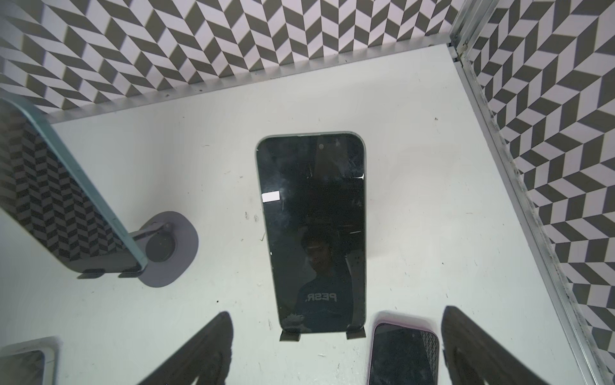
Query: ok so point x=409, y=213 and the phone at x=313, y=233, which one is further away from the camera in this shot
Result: Point x=409, y=213 is further away.
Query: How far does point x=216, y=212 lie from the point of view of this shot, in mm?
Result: I'd estimate 279 millimetres.
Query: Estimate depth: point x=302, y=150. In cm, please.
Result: 13.2 centimetres or so.
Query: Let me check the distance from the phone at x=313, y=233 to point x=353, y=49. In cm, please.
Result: Looks like 33.9 centimetres.
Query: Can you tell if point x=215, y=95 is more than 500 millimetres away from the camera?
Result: no
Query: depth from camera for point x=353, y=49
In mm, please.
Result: That's 359 millimetres.
